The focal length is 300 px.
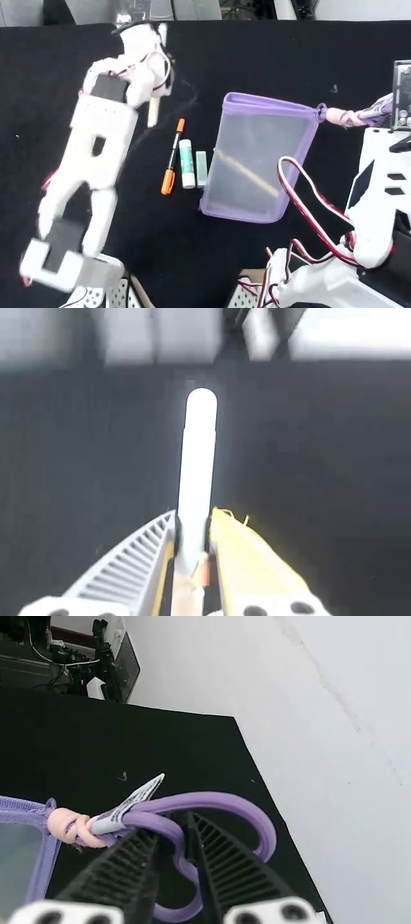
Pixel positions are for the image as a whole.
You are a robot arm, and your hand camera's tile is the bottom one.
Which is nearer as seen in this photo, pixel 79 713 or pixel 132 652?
pixel 79 713

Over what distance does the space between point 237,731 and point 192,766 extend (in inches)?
7.37

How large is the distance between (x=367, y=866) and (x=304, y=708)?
29.4 cm

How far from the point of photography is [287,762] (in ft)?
1.989

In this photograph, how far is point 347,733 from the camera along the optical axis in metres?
0.503

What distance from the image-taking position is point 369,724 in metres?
0.473

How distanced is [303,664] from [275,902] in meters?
0.575

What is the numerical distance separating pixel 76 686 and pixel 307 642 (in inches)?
47.88

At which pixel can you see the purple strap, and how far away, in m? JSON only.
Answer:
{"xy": [218, 803], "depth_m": 0.122}

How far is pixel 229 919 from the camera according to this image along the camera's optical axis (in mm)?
77

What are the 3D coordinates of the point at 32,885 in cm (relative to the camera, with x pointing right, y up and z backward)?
(-18.9, -12.6, -32.4)

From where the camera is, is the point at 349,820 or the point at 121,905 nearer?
the point at 121,905

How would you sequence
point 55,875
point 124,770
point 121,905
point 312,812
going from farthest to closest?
point 312,812
point 124,770
point 55,875
point 121,905

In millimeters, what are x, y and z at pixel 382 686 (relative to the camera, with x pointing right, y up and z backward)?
(267, 125, -458)

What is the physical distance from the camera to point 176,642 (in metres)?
0.996

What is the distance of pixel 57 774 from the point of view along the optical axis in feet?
1.406

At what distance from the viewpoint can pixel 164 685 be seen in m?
1.073

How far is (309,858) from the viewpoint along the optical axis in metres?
0.560
